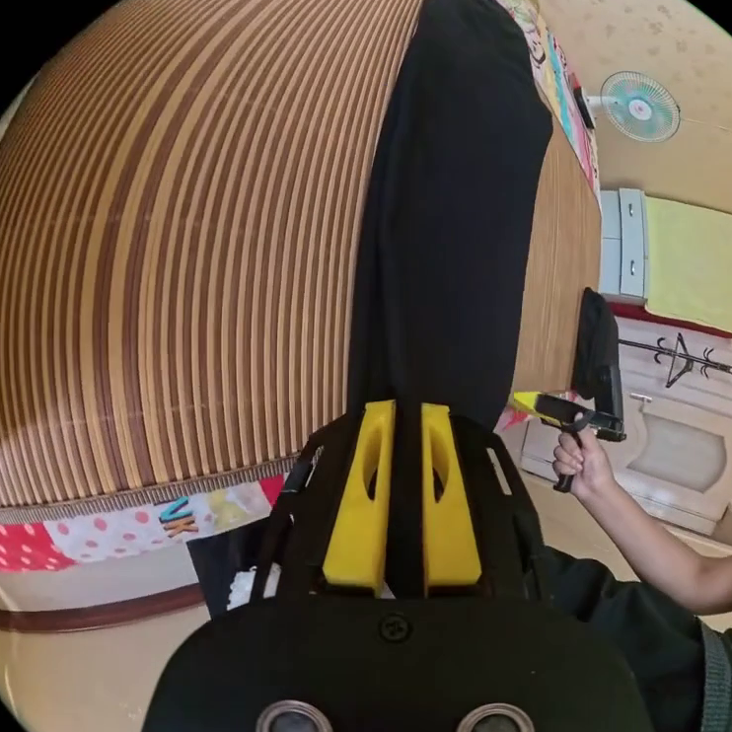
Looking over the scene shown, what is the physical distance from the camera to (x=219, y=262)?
0.572ft

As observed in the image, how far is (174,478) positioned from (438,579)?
0.200 m

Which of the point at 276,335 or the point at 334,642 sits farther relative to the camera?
the point at 276,335

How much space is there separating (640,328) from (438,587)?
2.340m

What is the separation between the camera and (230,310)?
0.184 meters

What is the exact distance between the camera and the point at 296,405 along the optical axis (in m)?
0.225

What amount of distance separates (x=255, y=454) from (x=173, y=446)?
65 mm

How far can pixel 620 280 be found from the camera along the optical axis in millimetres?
1266

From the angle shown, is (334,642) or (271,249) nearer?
(334,642)

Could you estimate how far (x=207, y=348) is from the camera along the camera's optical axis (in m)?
0.178

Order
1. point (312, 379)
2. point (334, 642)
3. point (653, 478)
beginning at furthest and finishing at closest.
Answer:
point (653, 478) > point (312, 379) > point (334, 642)

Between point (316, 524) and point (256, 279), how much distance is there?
17.4 centimetres

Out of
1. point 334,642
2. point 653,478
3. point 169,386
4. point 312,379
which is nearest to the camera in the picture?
point 334,642

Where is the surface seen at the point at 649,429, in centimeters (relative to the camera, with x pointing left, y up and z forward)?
(-204.2, -37.4, 128.9)

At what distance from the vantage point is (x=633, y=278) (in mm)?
1191

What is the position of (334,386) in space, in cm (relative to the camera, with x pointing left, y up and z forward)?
(2.7, -1.7, 24.4)

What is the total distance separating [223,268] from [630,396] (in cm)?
238.3

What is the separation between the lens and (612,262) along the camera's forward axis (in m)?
1.292

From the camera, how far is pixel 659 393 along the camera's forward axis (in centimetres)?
123.4

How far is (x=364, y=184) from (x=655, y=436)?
2390mm

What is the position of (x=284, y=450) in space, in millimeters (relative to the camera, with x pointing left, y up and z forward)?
(70, -68, 222)

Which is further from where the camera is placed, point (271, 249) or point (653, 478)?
point (653, 478)

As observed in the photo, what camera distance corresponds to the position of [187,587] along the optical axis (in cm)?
72.7
